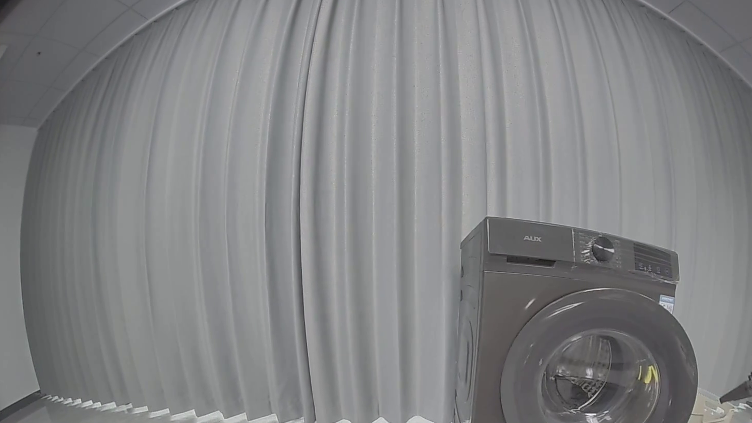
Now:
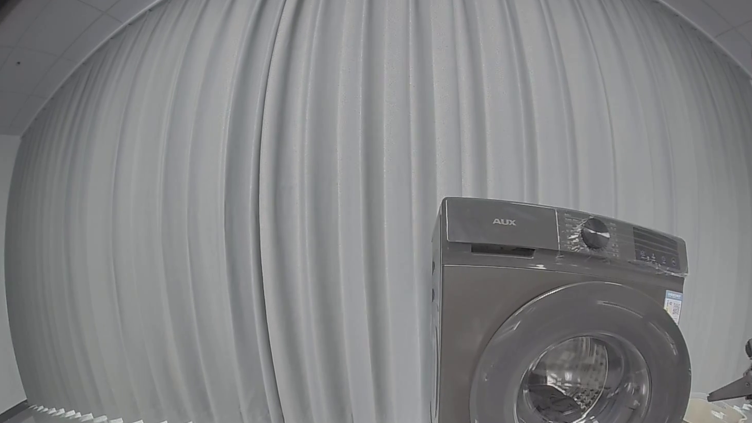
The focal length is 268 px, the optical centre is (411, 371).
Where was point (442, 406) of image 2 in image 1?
[477, 387]
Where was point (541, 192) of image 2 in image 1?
[554, 202]
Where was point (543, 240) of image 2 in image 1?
[562, 254]
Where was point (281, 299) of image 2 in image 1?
[318, 295]
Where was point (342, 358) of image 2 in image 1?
[372, 351]
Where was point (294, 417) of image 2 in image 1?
[324, 405]
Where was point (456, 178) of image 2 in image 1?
[480, 188]
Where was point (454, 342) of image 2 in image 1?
[490, 334]
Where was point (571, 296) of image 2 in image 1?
[583, 299]
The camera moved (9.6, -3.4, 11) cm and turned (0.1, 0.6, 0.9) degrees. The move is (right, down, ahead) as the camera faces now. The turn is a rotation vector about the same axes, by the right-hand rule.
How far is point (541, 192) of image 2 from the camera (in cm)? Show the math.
In image 1: (554, 202)
Lens distortion: too large to triangulate
Estimated depth: about 85.2 cm
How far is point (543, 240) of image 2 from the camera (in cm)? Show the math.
In image 1: (562, 254)
Lens distortion: too large to triangulate
Estimated depth: about 42.9 cm
